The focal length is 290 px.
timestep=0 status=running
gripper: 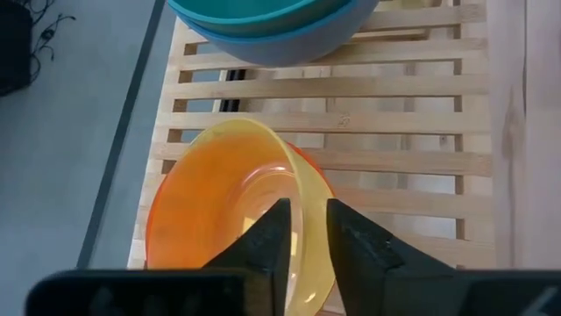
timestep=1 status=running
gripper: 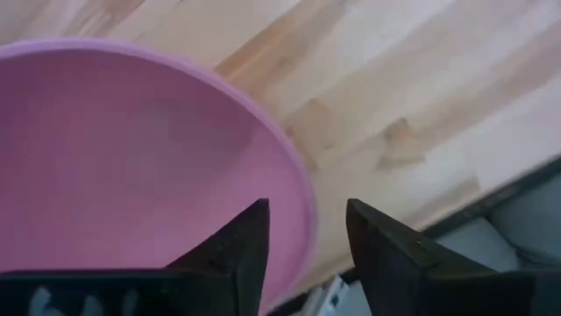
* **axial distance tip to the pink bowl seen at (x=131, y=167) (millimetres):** 56
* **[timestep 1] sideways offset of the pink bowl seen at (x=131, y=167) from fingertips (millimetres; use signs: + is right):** -98
